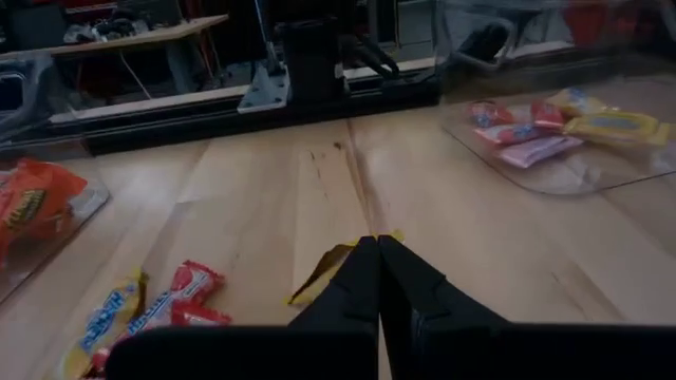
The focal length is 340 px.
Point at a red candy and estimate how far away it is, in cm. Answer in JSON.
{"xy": [191, 315], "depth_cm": 15.5}
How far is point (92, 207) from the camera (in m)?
0.253
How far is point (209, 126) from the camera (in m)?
0.346
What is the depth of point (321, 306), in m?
0.063
